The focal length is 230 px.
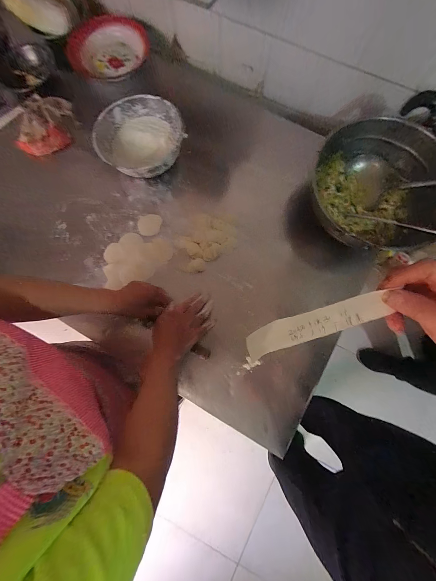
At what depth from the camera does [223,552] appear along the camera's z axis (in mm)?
1155

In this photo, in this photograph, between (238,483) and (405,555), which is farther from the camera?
(238,483)

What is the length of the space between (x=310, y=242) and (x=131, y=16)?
34.18 inches

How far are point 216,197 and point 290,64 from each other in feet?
1.411

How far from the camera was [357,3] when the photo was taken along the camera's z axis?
519 millimetres

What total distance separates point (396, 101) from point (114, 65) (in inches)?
31.86

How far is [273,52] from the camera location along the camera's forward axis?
25.05 inches

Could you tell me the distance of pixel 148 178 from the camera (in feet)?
2.060

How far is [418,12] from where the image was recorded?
0.468 metres

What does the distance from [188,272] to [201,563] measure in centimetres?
154.8

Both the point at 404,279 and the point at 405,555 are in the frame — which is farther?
the point at 405,555

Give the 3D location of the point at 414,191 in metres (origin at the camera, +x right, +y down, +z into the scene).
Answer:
(0.487, -0.247, 0.555)

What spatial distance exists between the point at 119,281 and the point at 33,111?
0.550 metres

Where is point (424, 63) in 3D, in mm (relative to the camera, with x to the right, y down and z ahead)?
(487, -538, 526)

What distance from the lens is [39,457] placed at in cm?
19.0

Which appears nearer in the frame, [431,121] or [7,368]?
[7,368]

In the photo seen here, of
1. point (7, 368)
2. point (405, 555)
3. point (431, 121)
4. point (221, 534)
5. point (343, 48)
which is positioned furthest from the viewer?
point (221, 534)

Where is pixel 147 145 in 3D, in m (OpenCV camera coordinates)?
(-0.194, -0.397, 0.615)

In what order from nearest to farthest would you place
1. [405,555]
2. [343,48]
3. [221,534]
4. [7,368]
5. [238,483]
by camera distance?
[7,368] < [405,555] < [343,48] < [221,534] < [238,483]

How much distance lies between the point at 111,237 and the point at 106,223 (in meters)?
0.045

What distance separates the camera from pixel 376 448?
24.54 inches

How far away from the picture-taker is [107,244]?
593 millimetres

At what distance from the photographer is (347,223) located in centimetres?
56.8
